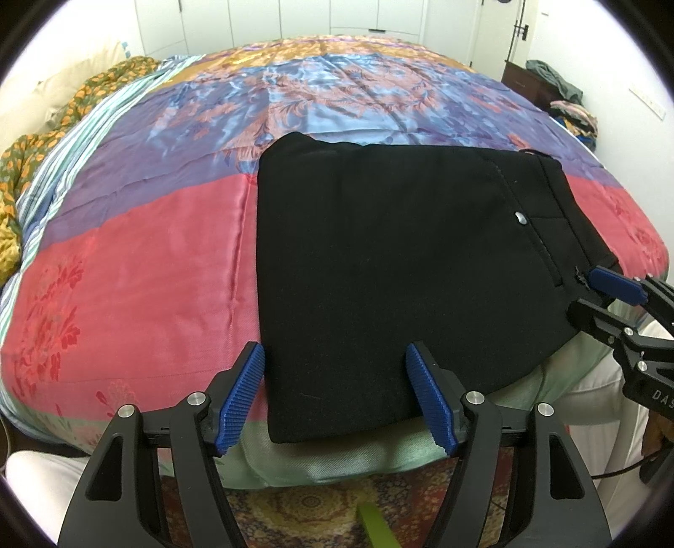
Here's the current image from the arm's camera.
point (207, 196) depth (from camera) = 238mm
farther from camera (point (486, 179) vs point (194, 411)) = point (486, 179)
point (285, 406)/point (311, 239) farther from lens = point (311, 239)
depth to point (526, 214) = 161mm
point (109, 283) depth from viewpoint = 176mm
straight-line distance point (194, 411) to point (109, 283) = 206mm
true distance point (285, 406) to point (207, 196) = 222mm
